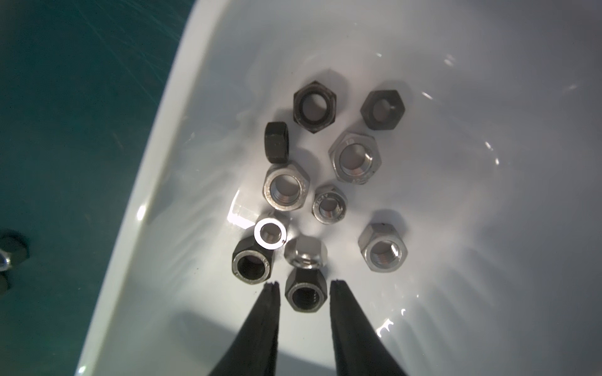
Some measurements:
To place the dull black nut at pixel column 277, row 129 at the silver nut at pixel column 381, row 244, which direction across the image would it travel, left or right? right
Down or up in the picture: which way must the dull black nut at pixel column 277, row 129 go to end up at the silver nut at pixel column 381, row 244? down
